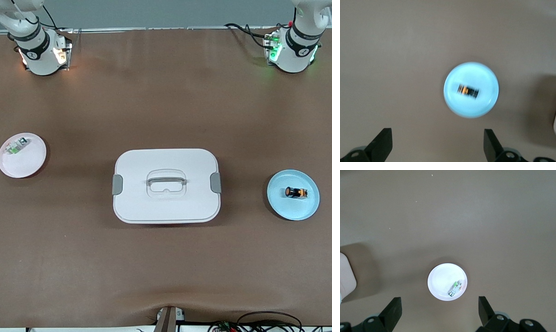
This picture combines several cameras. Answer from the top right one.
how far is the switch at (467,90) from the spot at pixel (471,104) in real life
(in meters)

Roughly 0.053 meters.

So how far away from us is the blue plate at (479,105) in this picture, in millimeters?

Approximately 545 millimeters.

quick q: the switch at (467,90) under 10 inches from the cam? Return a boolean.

False

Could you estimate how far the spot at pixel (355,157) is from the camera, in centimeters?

10.2 centimeters.

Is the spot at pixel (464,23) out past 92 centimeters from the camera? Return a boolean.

False

